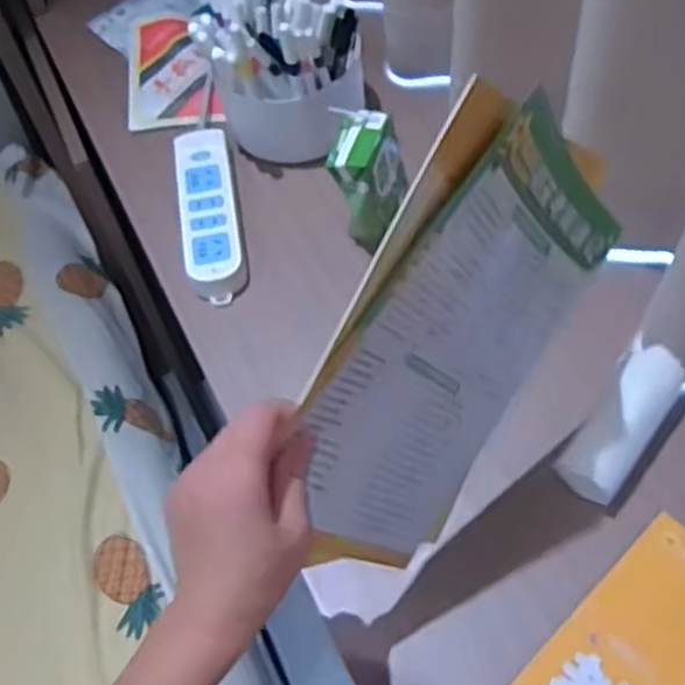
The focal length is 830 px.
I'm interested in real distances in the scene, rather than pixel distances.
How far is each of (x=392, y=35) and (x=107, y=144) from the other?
0.324m

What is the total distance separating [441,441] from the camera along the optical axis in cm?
55.4

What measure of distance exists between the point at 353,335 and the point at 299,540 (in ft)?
0.363

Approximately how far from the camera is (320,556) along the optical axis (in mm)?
513

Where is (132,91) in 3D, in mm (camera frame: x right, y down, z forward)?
(-225, -269, 927)

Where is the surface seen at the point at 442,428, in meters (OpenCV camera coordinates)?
(0.067, 0.058, 0.549)

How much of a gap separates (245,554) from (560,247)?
285mm

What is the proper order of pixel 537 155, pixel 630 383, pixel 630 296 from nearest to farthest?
pixel 537 155 < pixel 630 383 < pixel 630 296

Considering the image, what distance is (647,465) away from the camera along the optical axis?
0.628 meters

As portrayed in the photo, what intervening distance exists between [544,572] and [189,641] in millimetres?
283

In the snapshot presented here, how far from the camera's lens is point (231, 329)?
756mm

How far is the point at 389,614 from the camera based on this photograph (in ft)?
1.942

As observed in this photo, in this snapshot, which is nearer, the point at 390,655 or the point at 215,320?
the point at 390,655

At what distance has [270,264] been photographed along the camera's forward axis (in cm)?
78.6

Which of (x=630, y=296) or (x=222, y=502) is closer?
(x=222, y=502)

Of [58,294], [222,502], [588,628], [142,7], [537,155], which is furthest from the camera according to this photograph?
[58,294]

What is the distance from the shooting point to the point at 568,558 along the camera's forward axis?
0.587 metres

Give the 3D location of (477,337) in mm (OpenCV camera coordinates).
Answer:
(87, -3, 533)

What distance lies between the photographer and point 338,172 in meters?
0.712

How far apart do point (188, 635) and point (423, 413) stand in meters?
0.201

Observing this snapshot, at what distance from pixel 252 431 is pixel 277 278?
1.193ft

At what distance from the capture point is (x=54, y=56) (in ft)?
3.383

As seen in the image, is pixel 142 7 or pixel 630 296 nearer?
pixel 630 296
